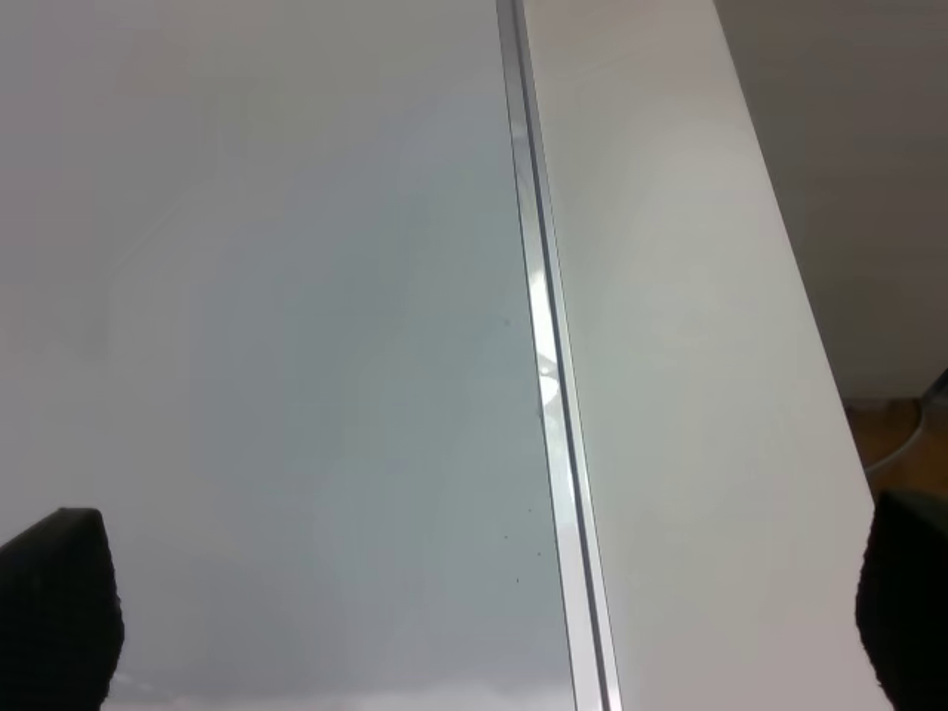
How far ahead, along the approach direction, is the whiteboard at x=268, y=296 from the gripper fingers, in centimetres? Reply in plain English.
The approach-axis offset between the TCP and the whiteboard at x=268, y=296 is 31.4 centimetres.
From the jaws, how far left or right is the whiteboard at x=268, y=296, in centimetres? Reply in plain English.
Measured left/right from the fingertips, the whiteboard at x=268, y=296 sits 10.1 centimetres left.
